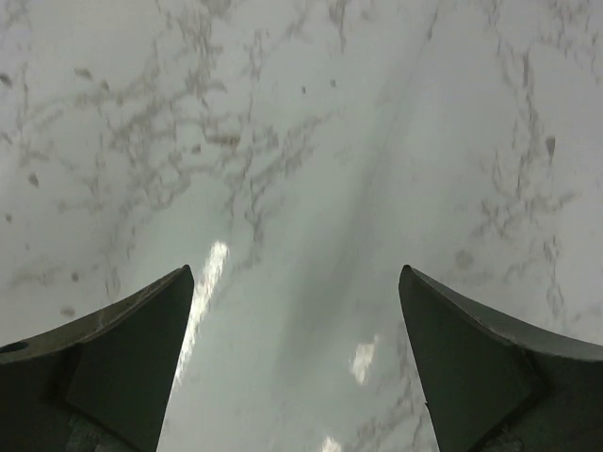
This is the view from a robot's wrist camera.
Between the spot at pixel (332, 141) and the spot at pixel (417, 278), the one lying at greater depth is the spot at pixel (332, 141).
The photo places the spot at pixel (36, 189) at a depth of 277 mm.
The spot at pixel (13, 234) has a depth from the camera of 273 mm.
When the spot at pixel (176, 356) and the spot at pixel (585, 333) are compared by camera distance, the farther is the spot at pixel (585, 333).
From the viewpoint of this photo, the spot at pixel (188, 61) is 285 mm away.
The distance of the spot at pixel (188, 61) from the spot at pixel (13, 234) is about 186 mm.
